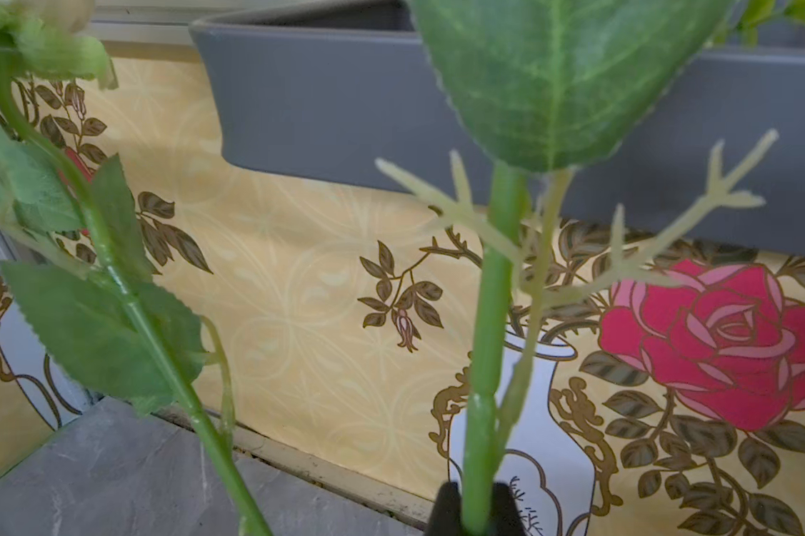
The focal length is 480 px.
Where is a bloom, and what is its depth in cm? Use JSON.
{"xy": [724, 342], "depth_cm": 28.4}
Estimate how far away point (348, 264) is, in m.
0.37
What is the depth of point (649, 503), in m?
0.36
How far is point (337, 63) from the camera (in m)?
0.11
